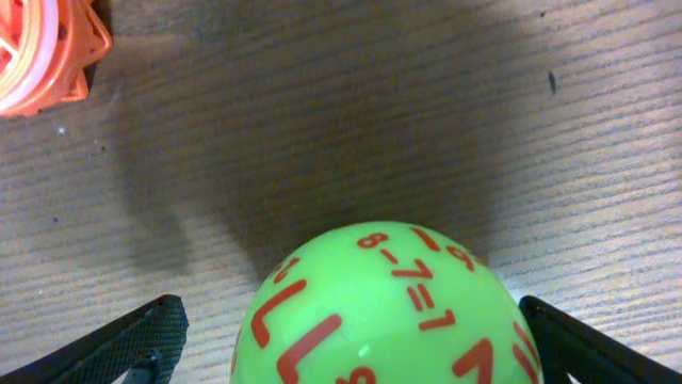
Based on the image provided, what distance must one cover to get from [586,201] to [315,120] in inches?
3.44

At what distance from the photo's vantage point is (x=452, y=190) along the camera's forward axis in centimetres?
10.6

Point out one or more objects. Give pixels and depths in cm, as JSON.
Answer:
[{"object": "orange lattice toy", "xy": [48, 48], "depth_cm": 7.6}, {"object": "glossy lime-green ball", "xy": [394, 310], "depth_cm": 6.0}]

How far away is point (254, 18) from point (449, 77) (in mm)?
57

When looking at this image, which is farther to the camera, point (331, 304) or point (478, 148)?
point (478, 148)

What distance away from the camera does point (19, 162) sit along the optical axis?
0.335 ft

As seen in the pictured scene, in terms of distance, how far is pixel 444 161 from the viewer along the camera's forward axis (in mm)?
104

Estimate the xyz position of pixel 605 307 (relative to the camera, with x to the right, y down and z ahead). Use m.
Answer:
(0.088, 0.039, 0.115)

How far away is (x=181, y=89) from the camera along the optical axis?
0.322 ft

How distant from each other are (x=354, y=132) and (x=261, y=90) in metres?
0.03

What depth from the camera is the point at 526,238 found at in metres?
0.11

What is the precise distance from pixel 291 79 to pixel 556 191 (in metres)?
0.09

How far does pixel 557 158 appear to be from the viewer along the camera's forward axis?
4.10 inches

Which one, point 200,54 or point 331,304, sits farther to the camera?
point 200,54

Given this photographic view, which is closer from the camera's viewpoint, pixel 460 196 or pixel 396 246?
pixel 396 246

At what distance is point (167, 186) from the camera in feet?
0.34

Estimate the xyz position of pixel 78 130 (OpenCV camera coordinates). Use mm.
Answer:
(-78, -18, 100)

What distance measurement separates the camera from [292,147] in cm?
10.2
